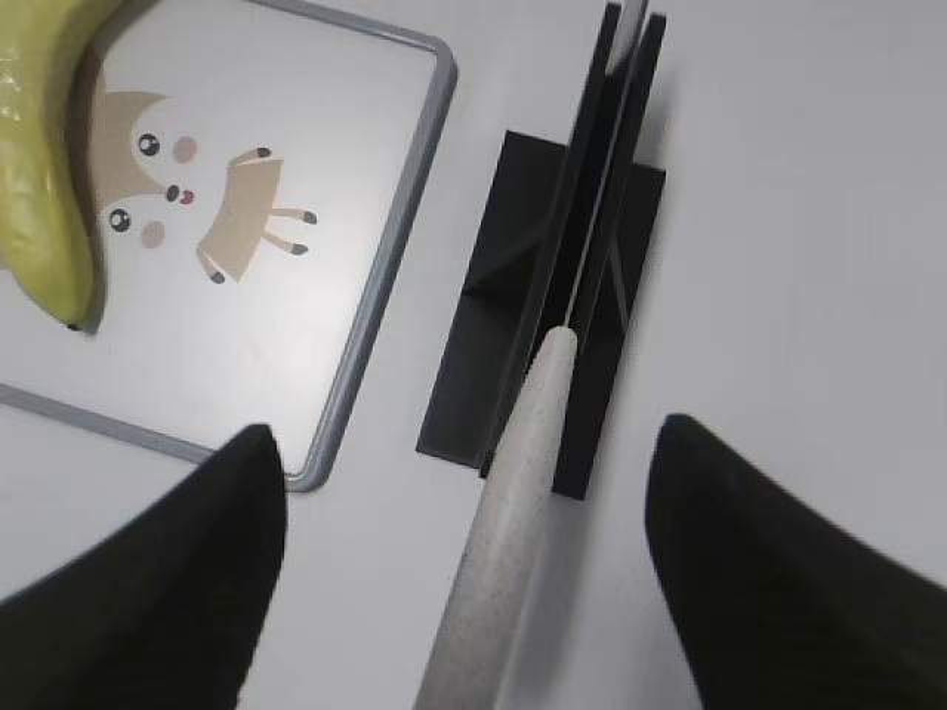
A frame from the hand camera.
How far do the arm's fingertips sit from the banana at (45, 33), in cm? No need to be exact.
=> about 32 centimetres
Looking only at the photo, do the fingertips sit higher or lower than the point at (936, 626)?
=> higher
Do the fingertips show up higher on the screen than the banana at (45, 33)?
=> no
